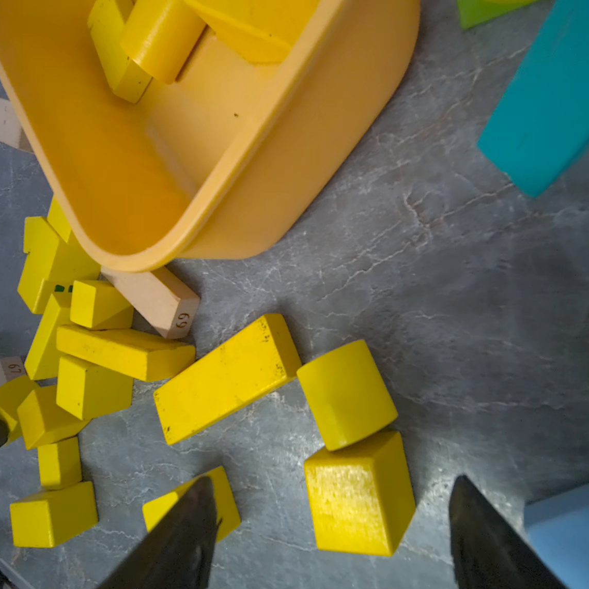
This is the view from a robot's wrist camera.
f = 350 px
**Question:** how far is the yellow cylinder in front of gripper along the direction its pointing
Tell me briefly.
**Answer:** The yellow cylinder is 3.5 cm ahead.

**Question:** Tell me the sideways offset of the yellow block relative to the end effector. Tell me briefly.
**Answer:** Something like 1.0 cm to the right.

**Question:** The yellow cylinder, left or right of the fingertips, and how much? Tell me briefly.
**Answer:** Around 0.6 cm to the right.

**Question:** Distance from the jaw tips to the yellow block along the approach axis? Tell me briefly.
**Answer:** Looks like 1.6 cm.

